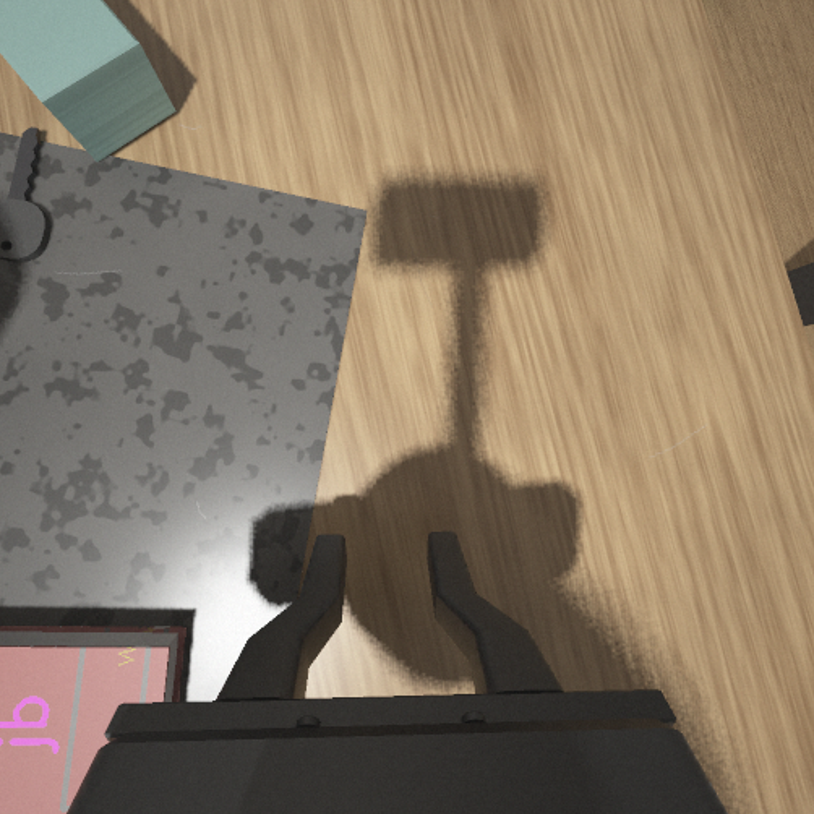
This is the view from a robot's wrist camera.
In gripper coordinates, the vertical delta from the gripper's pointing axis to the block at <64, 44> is 14.9 cm up.
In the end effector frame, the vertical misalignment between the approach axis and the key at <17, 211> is 10.0 cm up.
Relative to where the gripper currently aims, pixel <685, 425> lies 12.9 cm right and 1.8 cm up.
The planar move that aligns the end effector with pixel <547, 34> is 7.7 cm right and 17.0 cm up.
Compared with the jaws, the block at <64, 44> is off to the left.
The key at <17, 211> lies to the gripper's left.
